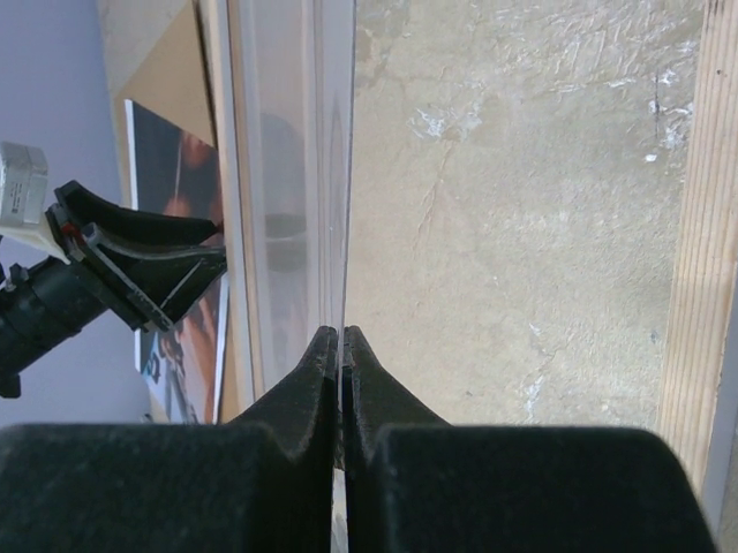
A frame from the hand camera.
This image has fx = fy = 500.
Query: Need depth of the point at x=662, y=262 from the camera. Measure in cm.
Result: approximately 17 cm
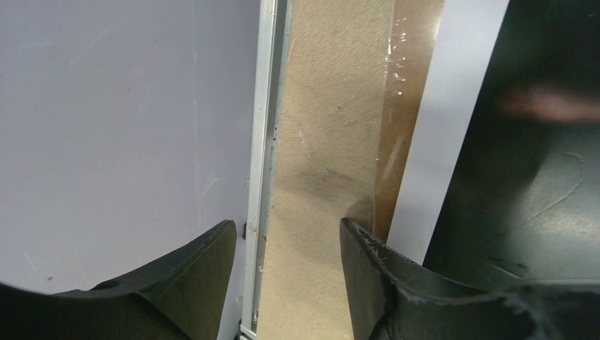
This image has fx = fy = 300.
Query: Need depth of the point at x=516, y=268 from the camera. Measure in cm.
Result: approximately 11 cm
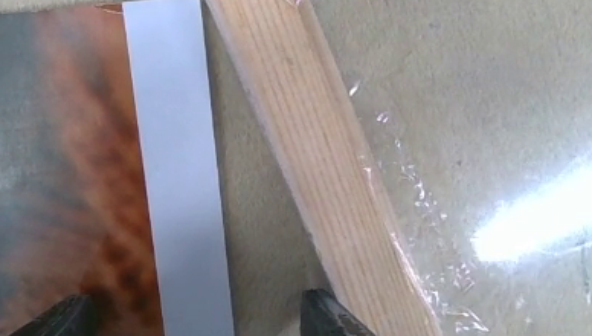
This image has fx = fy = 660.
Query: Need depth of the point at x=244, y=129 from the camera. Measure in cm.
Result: approximately 15 cm
